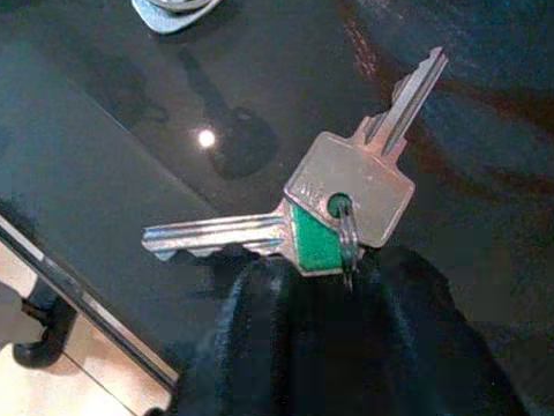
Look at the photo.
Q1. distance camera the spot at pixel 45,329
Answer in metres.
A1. 0.667

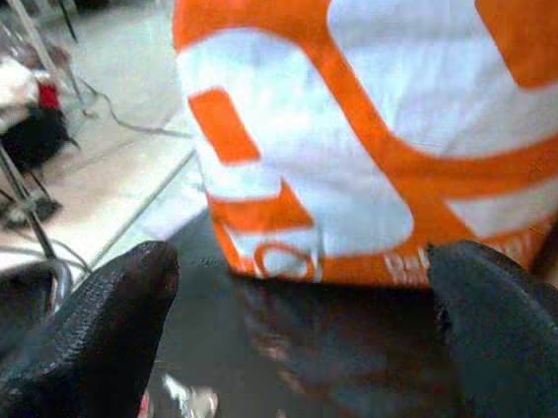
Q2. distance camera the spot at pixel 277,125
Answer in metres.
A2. 0.261

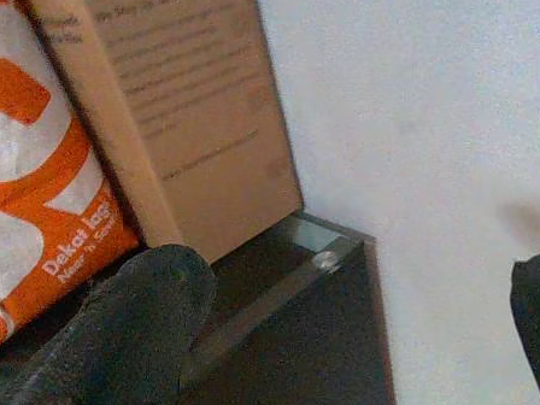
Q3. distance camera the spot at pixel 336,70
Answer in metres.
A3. 0.491

